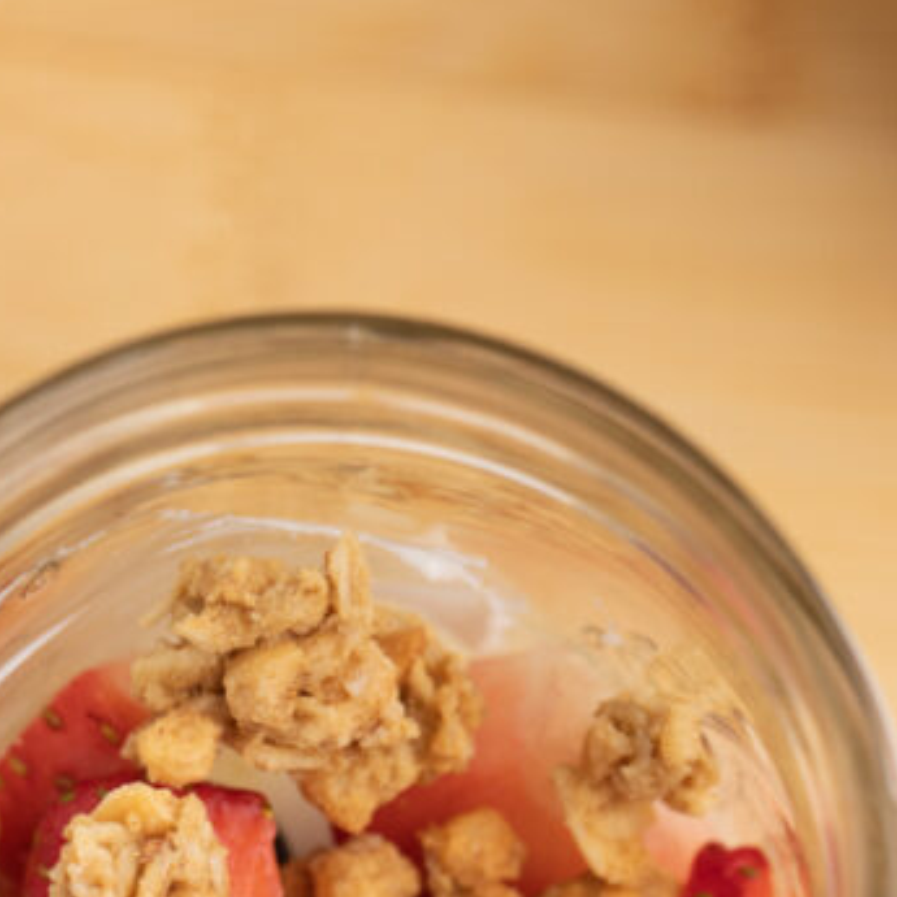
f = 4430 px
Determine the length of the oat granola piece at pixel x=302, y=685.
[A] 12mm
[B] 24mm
B
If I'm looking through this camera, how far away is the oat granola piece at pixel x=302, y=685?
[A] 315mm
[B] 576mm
A
